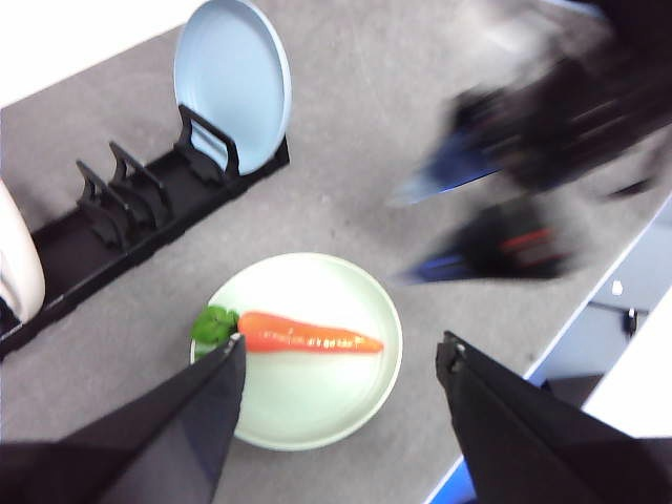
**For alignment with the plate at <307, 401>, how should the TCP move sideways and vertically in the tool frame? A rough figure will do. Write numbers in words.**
Left: three centimetres, then down: twenty-one centimetres.

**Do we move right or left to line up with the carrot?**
Left.

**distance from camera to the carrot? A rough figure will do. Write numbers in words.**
Forty-five centimetres.

